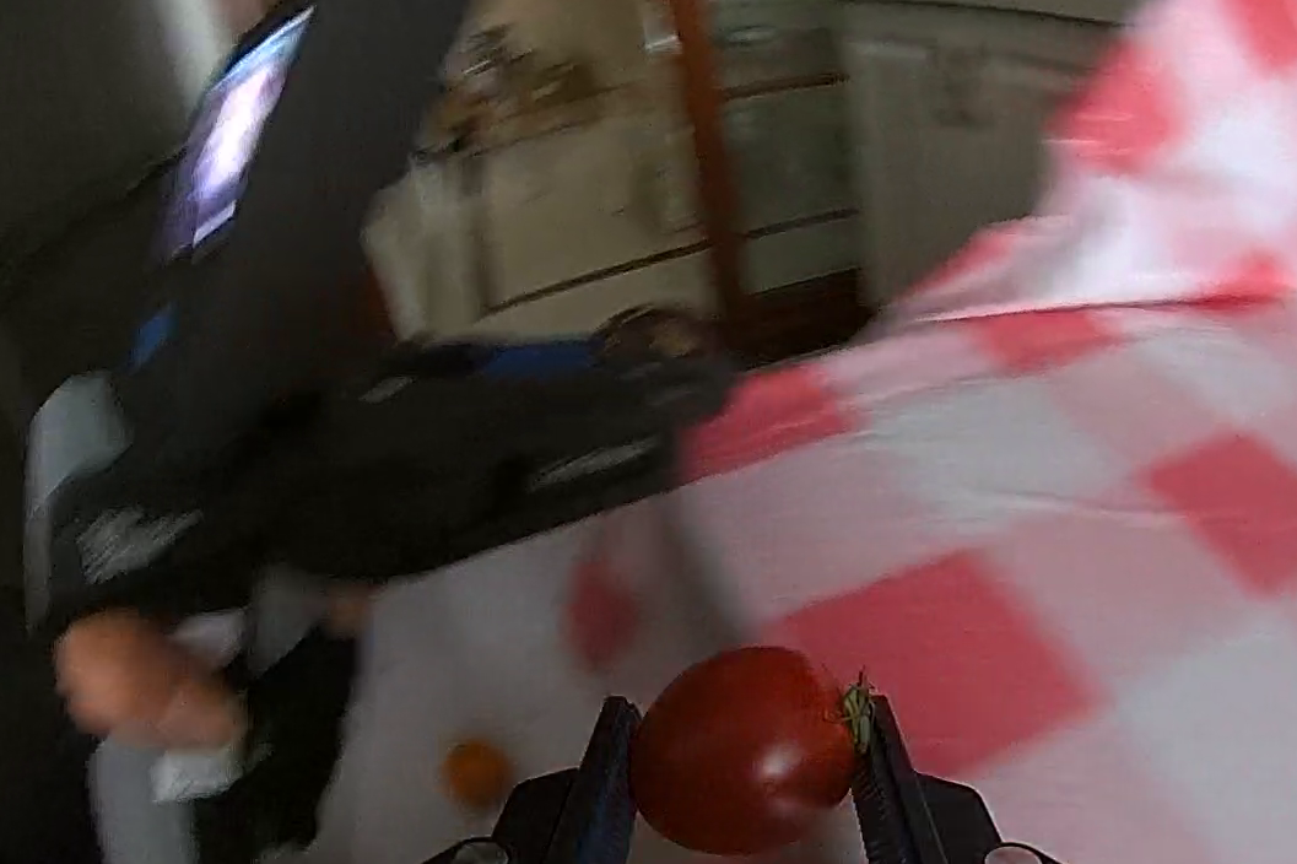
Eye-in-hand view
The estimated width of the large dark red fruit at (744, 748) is 34 mm.
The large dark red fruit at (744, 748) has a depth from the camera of 101 mm.
